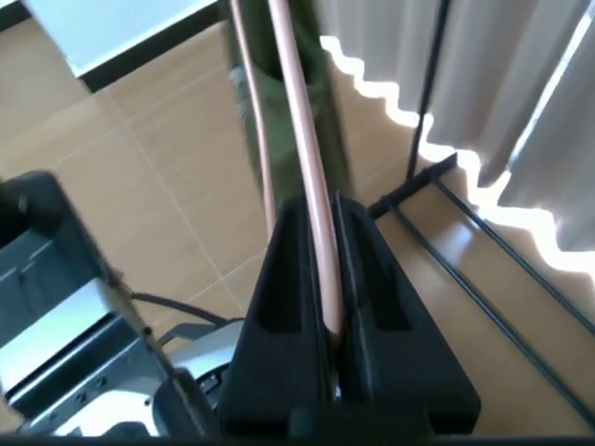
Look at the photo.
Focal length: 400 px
<question>How far apart, point to point, are the spot at pixel <107, 110> and the spot at pixel <129, 196>? I need it in feet.</question>
<answer>~1.5 ft</answer>
<question>Estimate the distance between the camera and the spot at pixel <5, 420>. I need it in feet.</question>
<answer>~3.5 ft</answer>
<question>Give the depth of the spot at pixel <563, 359> relative to the camera. I need it in feet.</question>
<answer>~2.9 ft</answer>
